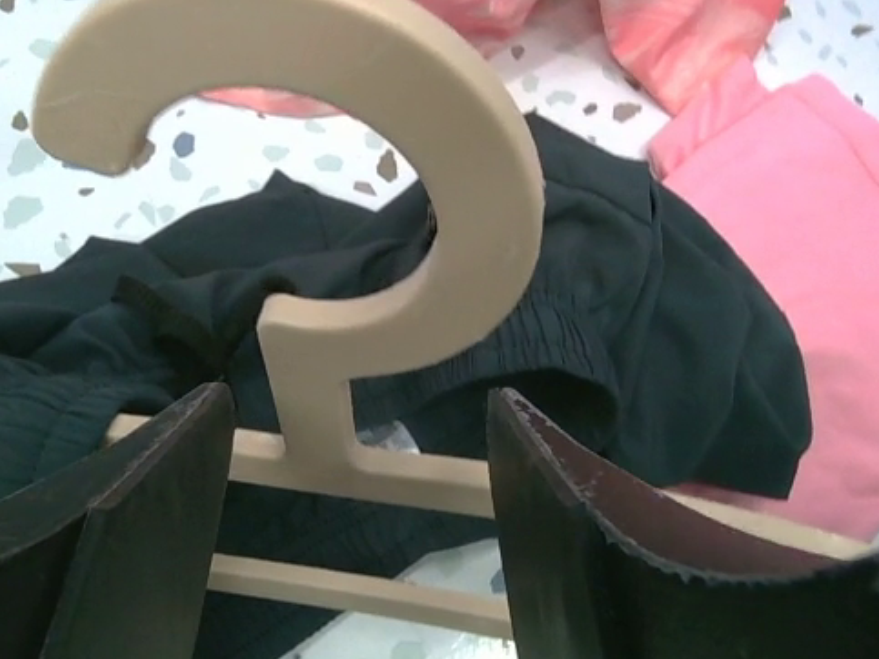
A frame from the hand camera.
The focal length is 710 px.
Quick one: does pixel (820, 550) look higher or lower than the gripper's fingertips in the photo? Pixel (820, 550) is lower in the photo.
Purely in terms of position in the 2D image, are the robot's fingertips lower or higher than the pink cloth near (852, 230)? In the 2D image, the robot's fingertips appear lower than the pink cloth near (852, 230).
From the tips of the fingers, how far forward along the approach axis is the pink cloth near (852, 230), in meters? 0.212 m ahead.
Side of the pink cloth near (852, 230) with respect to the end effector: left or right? Right, as far as I can tell.
